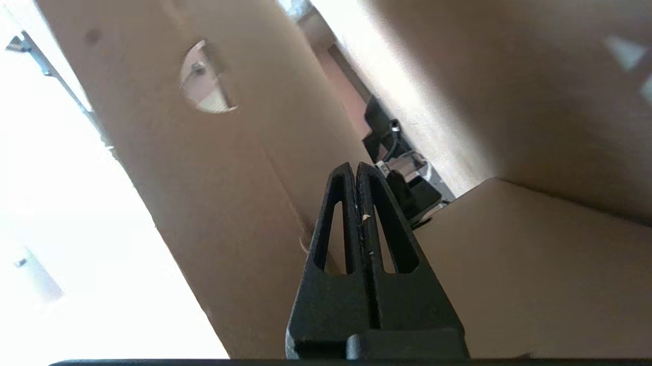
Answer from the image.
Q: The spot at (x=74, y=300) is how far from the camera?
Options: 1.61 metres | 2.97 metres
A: 1.61 metres
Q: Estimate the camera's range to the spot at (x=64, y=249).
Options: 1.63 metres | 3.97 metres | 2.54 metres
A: 1.63 metres
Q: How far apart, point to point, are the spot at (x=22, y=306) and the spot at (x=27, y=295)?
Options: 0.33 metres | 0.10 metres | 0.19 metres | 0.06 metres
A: 0.06 metres
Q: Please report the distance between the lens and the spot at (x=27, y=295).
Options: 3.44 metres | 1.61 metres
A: 1.61 metres
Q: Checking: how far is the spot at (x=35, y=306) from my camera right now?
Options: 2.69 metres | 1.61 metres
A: 1.61 metres
